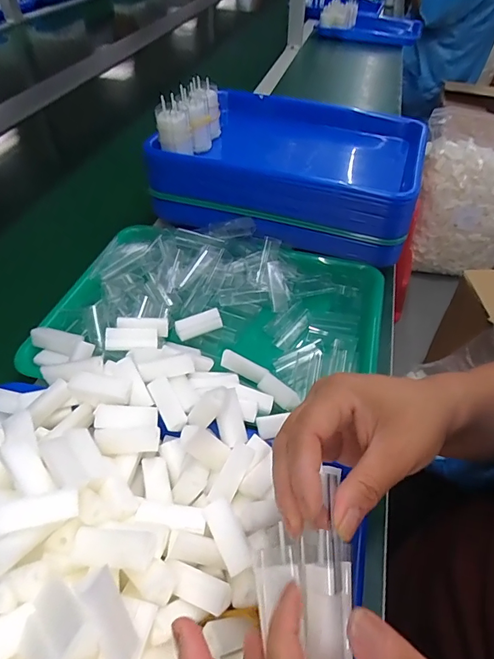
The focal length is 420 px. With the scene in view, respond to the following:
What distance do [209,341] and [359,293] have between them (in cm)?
20.0

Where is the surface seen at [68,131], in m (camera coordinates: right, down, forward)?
(-0.742, -0.830, 1.839)

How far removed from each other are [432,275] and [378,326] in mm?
1295

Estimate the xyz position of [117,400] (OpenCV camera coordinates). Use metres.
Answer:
(-0.102, 0.056, 0.343)

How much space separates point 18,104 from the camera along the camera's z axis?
5.279 ft

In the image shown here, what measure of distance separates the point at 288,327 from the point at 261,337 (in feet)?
0.103

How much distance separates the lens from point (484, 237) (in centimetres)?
152.2

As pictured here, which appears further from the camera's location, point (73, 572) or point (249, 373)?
point (249, 373)

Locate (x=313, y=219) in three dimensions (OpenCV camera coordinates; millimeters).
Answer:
(79, -127, 489)

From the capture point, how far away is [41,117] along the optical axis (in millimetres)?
1740

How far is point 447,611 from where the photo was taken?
0.289 metres

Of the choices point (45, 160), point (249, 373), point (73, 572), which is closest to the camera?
point (73, 572)

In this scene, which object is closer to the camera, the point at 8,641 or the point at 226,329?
the point at 8,641

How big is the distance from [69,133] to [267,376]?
185.6 cm

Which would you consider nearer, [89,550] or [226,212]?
[89,550]

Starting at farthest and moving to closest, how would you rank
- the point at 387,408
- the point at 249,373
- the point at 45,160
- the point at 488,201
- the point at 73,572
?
the point at 45,160 → the point at 488,201 → the point at 249,373 → the point at 73,572 → the point at 387,408

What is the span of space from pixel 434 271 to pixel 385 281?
4.266ft

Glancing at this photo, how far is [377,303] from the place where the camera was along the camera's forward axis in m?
0.515

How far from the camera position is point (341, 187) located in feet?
1.496

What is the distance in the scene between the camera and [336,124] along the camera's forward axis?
0.625 meters

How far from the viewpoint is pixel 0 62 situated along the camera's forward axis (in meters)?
1.447

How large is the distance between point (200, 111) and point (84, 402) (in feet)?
1.241

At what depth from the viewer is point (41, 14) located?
156.2 centimetres
